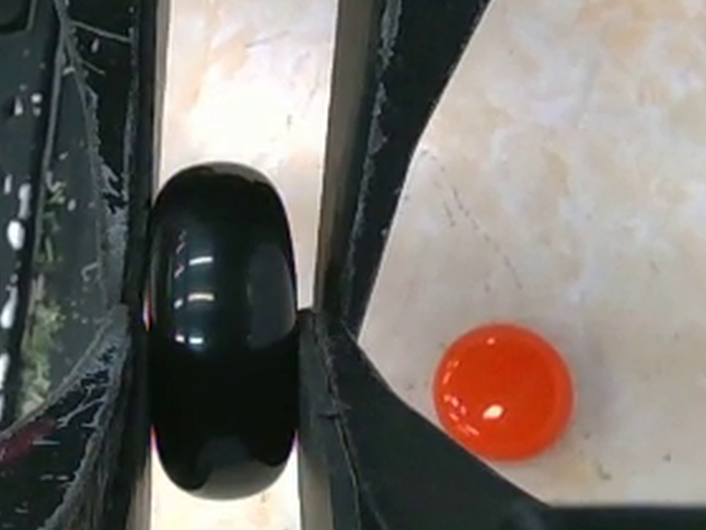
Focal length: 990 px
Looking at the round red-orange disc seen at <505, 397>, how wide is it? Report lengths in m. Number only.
0.047
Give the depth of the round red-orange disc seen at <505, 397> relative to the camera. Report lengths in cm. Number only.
34.7
